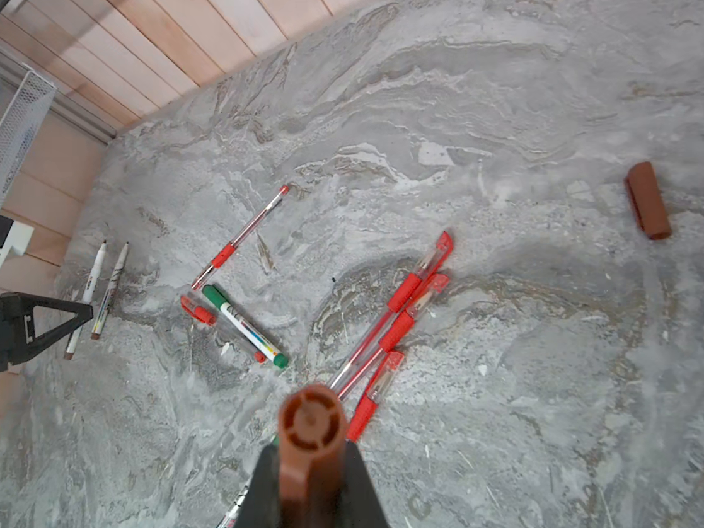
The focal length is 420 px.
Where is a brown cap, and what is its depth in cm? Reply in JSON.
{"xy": [311, 412], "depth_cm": 7.4}
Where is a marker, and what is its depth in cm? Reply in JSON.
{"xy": [109, 293], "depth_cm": 58.0}
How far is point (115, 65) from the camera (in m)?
0.728
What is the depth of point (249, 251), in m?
0.443
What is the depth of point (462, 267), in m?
0.293
